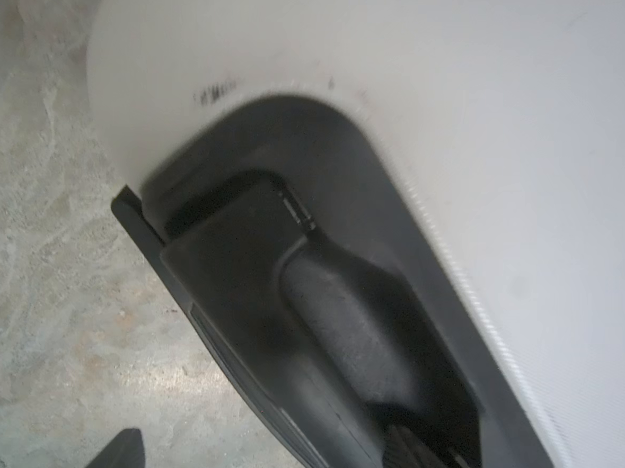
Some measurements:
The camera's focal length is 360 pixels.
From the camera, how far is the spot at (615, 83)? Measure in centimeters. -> I'd estimate 9.0 cm.
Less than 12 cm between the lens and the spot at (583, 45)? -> yes
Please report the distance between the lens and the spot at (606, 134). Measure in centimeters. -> It's 9.0 cm away.
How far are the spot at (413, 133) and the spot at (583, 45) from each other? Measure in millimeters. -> roughly 43 mm
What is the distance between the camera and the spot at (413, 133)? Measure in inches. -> 3.1 in.
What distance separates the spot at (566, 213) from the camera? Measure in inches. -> That's 3.6 in.
